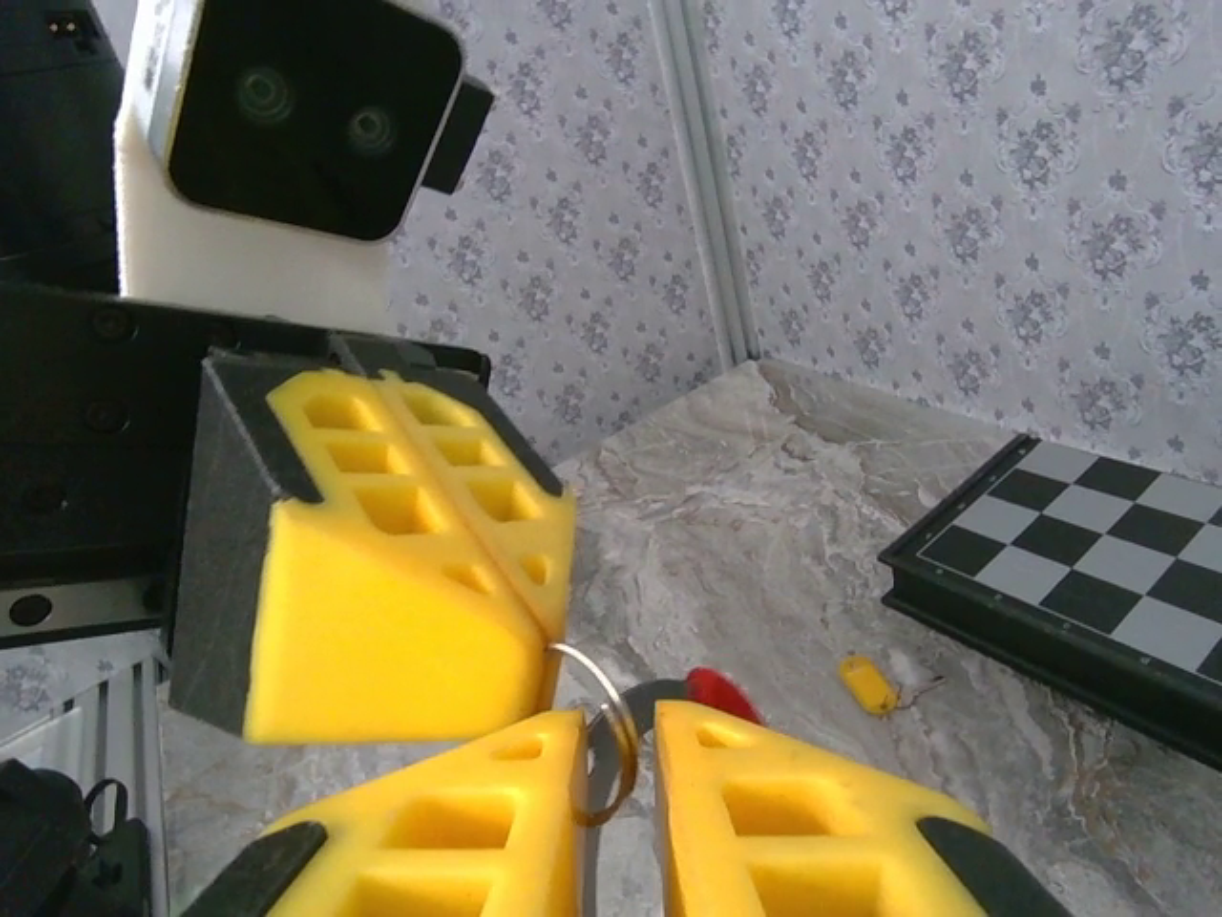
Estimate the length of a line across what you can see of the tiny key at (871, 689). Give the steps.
Real size ≈ 4.4 cm
Opposite edges: (846, 658), (889, 711)
Size in pixels = √((889 - 846)² + (711 - 658)²) = 68 px
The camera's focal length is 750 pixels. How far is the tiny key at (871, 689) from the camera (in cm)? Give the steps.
Depth = focal length × real size / size in pixels = 750 × 4.4 / 68 = 48.5 cm
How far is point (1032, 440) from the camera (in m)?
0.566
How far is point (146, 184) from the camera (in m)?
0.130
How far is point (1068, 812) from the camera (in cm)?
37.3
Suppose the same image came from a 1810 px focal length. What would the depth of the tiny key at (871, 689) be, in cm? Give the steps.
Depth = focal length × real size / size in pixels = 1810 × 4.4 / 68 = 117.1 cm
